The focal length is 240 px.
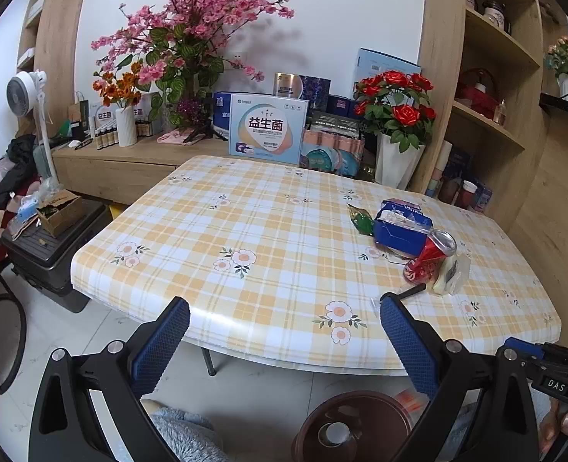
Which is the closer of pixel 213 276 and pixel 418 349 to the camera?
pixel 418 349

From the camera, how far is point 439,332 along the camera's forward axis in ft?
0.949

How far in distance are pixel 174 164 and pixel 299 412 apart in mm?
946

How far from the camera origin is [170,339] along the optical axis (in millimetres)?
86

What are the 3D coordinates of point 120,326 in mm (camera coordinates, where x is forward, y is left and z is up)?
(678, 615, -361)

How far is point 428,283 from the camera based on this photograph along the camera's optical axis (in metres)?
0.378

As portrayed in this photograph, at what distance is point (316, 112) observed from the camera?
82.4 centimetres

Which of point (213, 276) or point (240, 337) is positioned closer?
point (240, 337)

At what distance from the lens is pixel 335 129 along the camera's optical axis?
2.620 ft

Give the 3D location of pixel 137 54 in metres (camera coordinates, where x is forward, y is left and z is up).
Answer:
(0.616, 0.595, 0.713)

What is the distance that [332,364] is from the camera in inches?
10.46

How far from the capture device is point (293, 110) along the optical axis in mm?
727

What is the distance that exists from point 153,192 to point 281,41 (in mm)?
855

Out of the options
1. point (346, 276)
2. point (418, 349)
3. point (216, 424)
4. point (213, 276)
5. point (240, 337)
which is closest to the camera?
point (418, 349)

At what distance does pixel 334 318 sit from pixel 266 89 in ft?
3.323

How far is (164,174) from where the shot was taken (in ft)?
2.666

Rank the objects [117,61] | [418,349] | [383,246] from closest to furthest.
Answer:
[418,349] < [383,246] < [117,61]

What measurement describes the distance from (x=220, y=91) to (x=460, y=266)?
3.815 ft

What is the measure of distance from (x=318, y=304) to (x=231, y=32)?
114.1cm

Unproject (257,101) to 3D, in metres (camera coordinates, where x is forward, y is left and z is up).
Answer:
(0.729, 0.092, 0.448)

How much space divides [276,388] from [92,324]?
73.6cm

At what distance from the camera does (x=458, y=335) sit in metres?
0.282
